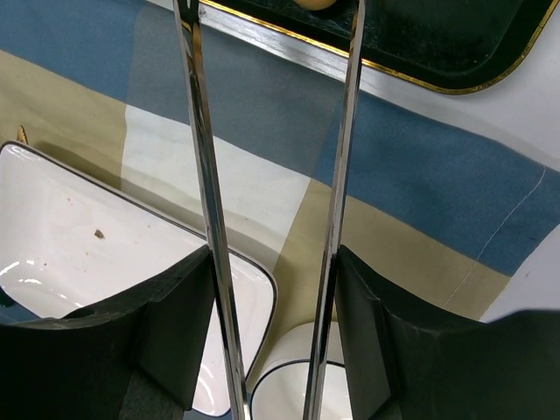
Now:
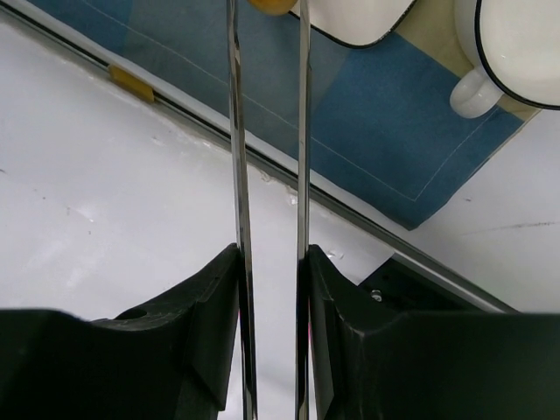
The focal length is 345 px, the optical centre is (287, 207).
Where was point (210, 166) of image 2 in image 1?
out of view
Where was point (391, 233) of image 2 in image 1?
out of view
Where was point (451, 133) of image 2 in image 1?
out of view
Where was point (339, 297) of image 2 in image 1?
on the gripper
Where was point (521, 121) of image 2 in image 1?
out of view
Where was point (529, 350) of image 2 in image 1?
on the gripper
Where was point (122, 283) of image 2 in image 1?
out of view
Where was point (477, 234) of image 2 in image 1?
out of view
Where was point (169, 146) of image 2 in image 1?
out of view
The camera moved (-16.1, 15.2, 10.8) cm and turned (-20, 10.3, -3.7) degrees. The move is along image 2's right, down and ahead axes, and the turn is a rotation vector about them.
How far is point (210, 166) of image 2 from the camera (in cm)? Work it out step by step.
Match in image 1: out of view, so can't triangulate
Depth by eye ≈ 28.1 cm
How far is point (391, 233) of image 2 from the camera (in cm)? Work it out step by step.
Match in image 1: out of view, so can't triangulate
Depth by eye ≈ 29.6 cm
